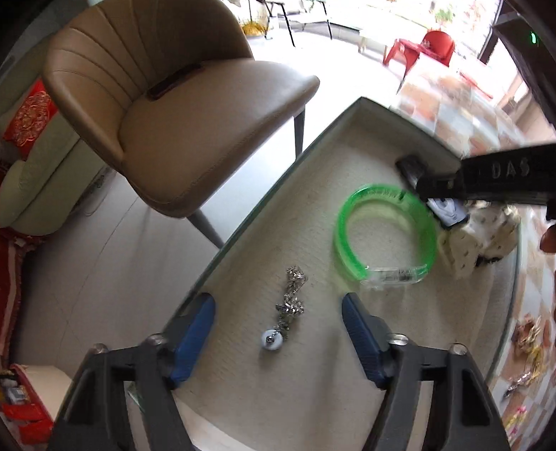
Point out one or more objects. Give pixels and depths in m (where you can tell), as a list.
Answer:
- tan chair (176, 102): 0.415 m
- green bangle (384, 232)
- silver chain necklace (288, 310)
- beige tray (311, 404): 0.106 m
- white polka-dot scrunchie (483, 232)

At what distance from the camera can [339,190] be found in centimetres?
16.5

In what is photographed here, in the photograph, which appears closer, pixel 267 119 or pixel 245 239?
pixel 245 239

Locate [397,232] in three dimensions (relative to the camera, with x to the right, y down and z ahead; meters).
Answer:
(0.090, 0.004, 0.149)

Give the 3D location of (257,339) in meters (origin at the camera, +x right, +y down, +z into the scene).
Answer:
(-0.013, 0.072, 0.125)

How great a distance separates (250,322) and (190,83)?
22.46 inches

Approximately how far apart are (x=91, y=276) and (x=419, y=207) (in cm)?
115.1

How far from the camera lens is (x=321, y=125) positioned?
994 millimetres

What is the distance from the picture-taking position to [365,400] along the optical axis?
0.104 m

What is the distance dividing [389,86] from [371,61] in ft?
1.315

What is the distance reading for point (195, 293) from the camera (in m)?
0.107

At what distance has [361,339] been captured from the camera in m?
0.081

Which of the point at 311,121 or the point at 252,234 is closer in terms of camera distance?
the point at 252,234

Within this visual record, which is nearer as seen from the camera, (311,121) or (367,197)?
(367,197)

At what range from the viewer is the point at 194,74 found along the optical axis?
461mm

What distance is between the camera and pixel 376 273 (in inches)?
4.93

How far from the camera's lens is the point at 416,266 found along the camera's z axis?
5.43 inches

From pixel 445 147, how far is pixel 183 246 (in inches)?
31.91
